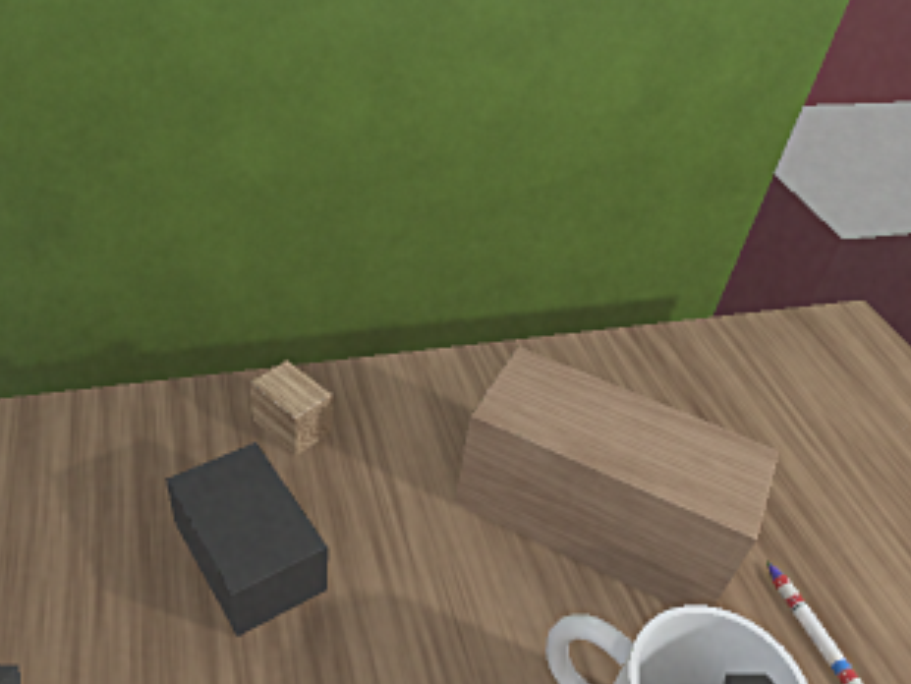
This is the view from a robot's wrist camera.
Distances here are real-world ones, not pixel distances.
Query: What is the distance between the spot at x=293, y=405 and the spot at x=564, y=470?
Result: 6.2 inches
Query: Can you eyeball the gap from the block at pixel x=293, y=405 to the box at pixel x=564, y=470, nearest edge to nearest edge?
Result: 3.5 inches
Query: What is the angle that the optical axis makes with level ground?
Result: 41 deg
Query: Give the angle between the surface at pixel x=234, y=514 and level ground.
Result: 0 deg
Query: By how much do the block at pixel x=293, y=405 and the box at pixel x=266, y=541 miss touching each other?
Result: 1.2 inches
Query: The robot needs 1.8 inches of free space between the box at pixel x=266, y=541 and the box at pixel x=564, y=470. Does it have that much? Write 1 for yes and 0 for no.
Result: 1
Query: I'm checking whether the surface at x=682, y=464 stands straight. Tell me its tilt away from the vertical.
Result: 90 deg
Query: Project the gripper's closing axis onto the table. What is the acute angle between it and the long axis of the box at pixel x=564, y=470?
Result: 26 deg
